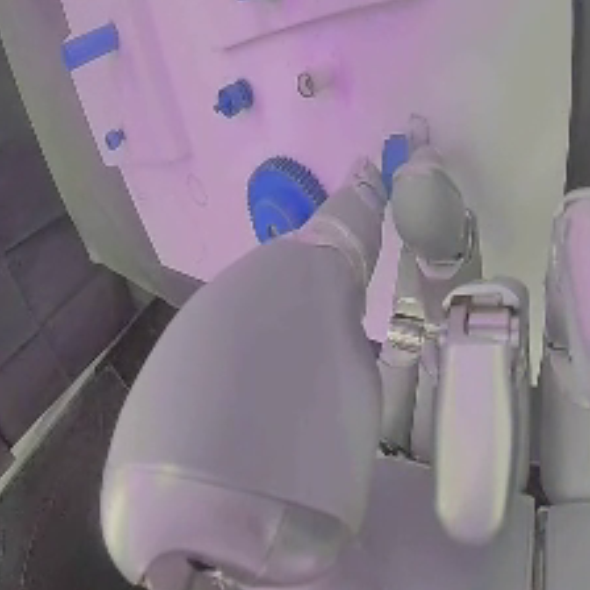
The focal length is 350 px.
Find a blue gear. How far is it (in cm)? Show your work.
Location: (285, 193)
Edge pixels: (253, 223), (307, 169)
Apparent size = √((307 - 253)² + (223 - 169)²) = 76 px
True size ≈ 4.3 cm
Depth = focal length × true size / apparent size = 350 × 4.3 / 76 = 19.8 cm
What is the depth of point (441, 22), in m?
0.116
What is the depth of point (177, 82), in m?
0.205
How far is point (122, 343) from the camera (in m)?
1.195
